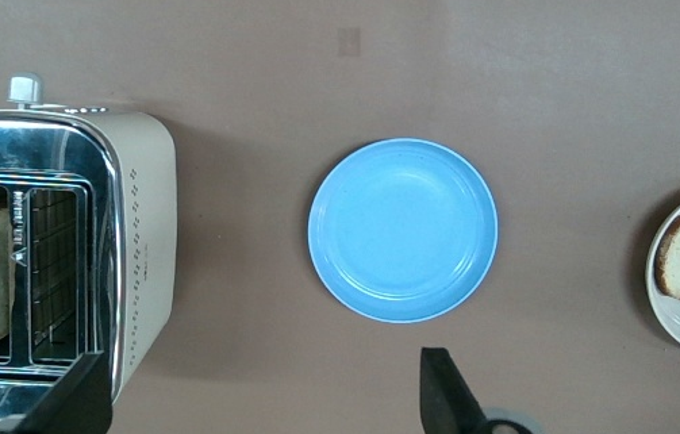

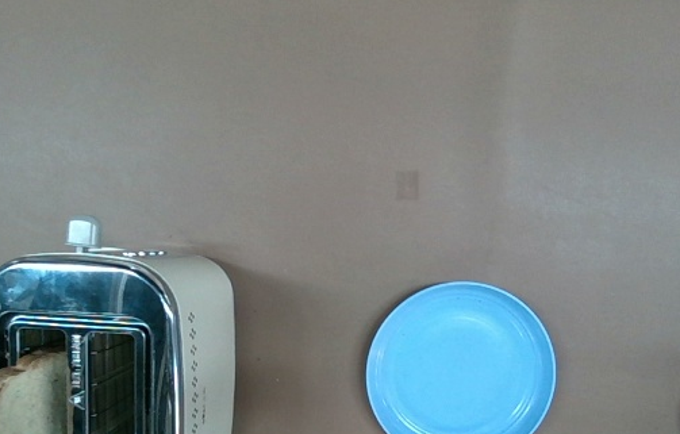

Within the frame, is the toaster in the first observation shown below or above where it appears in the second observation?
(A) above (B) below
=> A
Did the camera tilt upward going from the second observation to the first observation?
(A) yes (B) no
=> B
